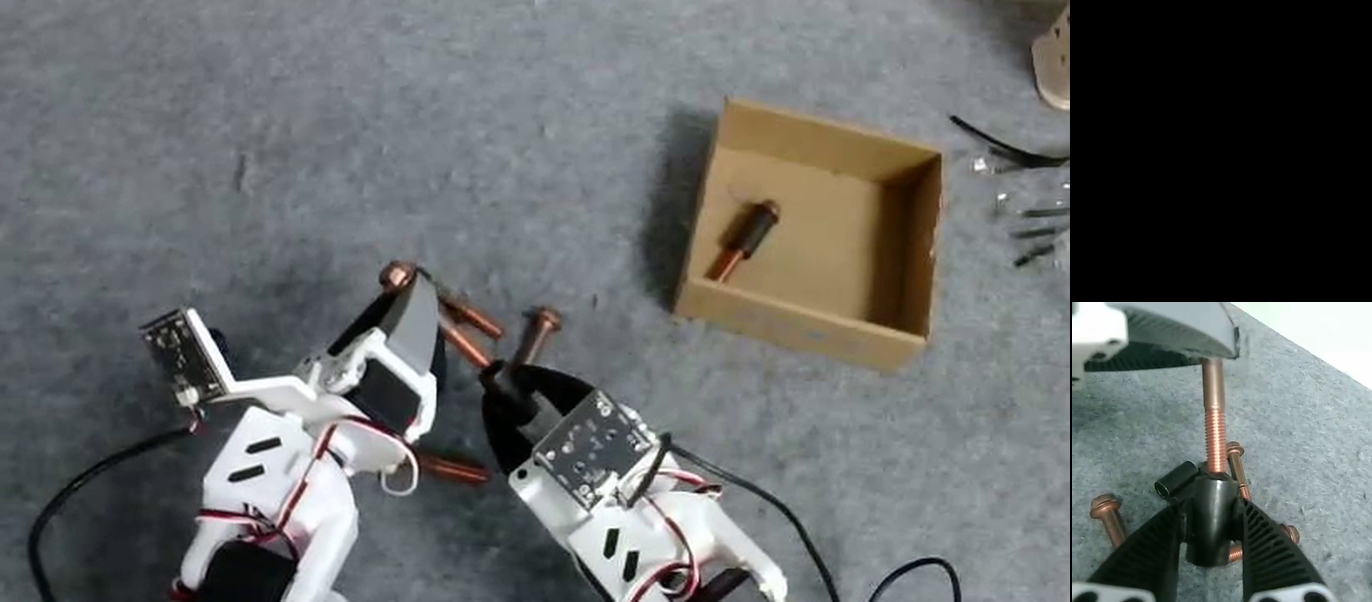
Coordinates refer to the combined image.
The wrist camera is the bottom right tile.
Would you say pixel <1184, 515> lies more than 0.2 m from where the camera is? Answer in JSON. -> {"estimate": false}
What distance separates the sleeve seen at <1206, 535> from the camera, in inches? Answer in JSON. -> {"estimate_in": 5}
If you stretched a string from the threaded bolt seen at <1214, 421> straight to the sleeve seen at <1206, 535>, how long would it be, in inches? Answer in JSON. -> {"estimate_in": 2}
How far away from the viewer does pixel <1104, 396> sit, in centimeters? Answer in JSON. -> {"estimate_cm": 29}
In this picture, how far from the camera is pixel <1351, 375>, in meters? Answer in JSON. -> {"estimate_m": 0.44}
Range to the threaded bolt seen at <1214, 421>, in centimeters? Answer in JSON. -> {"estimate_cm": 12}
